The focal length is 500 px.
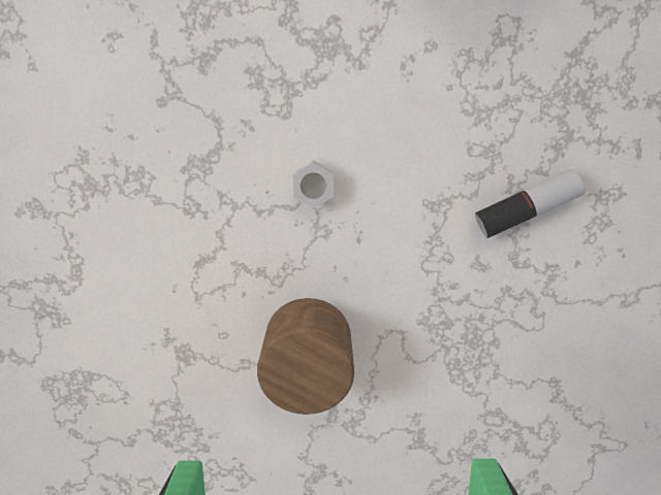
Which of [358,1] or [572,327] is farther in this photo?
[572,327]

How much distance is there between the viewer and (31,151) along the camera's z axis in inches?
9.61

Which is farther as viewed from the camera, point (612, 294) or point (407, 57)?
point (612, 294)

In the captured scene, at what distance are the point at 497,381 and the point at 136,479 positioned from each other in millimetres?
221

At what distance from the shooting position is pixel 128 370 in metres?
0.280

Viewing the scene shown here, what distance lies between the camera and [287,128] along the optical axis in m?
0.242

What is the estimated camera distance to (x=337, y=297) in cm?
26.8

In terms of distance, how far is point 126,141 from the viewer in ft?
0.798

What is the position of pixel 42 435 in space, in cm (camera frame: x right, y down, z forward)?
(-16.8, 11.0, 29.2)

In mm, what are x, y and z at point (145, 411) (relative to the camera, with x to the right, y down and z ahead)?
(-107, 95, 288)

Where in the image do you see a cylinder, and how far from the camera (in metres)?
[307,357], 0.235 metres

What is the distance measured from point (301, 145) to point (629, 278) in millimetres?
187

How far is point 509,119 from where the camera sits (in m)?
0.241

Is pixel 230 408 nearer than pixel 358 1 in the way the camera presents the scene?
No

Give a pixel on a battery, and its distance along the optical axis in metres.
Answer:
[530,203], 0.239 metres

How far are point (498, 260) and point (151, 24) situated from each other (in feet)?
0.670

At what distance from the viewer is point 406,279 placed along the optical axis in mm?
265

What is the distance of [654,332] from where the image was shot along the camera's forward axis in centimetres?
27.6

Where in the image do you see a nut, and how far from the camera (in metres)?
(309, 197), 0.243 metres

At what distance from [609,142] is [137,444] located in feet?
1.001
